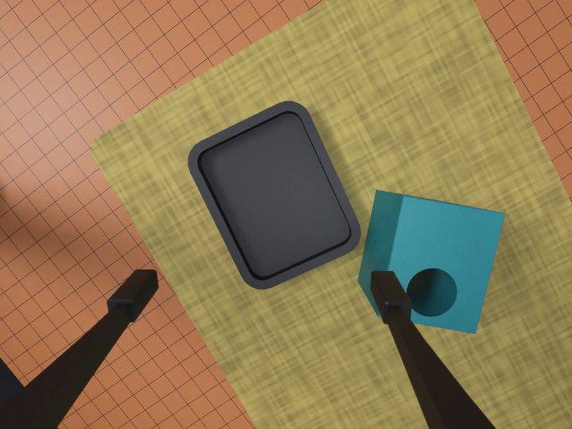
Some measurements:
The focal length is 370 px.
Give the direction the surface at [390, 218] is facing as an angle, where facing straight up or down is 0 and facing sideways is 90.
90°.

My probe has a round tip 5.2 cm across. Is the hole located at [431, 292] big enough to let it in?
No.

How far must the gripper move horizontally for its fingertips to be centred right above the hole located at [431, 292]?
9.1 cm.

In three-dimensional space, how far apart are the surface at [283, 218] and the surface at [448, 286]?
11.6 cm.

